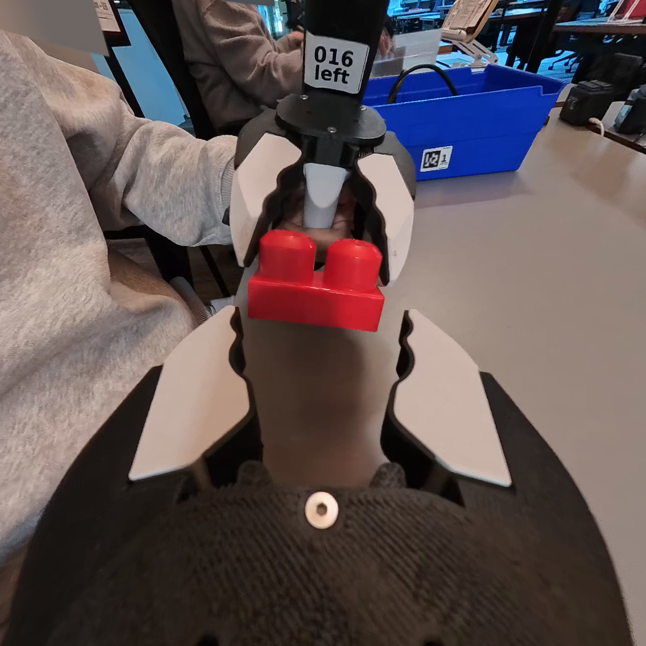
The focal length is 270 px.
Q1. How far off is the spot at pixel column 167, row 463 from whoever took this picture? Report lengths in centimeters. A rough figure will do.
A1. 6 cm

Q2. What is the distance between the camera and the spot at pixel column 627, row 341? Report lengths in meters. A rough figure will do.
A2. 0.20 m

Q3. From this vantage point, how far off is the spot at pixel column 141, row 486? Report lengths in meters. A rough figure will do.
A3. 0.06 m

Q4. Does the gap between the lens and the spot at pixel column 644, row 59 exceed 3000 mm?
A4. nope

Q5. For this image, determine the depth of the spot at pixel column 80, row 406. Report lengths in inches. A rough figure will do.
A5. 7 in

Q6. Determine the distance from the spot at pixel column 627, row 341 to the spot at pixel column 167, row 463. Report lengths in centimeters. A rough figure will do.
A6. 30 cm

